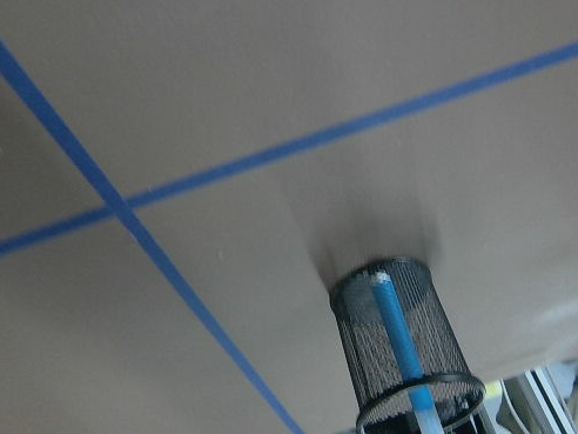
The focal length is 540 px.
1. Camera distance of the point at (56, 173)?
Depth: 29.9 cm.
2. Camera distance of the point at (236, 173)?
Depth: 31.9 cm.
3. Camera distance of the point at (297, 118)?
Depth: 29.4 cm.
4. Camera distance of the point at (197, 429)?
Depth: 60.5 cm.
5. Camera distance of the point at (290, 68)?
Depth: 26.9 cm.
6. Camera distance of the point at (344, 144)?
Depth: 31.4 cm.
